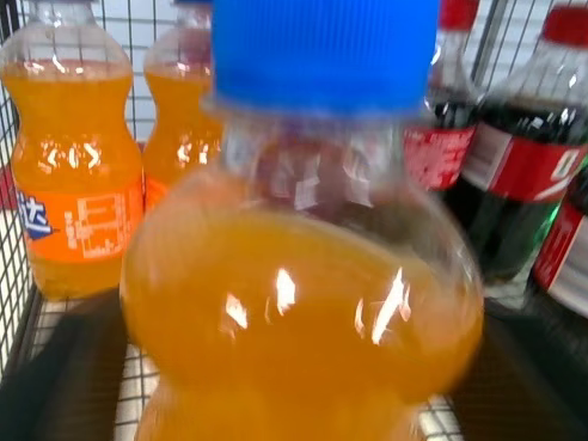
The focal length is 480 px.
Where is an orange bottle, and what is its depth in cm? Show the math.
Position in the image: (65, 73)
Opposite edges: (18, 139), (125, 125)
Apparent span = √((125 - 18)² + (139 - 125)²) = 108 px
True span ≈ 5.0 cm
Depth = focal length × true span / apparent span = 480 × 5.0 / 108 = 22.2 cm
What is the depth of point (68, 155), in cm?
21.5
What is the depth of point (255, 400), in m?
0.07
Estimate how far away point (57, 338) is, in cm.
7.4
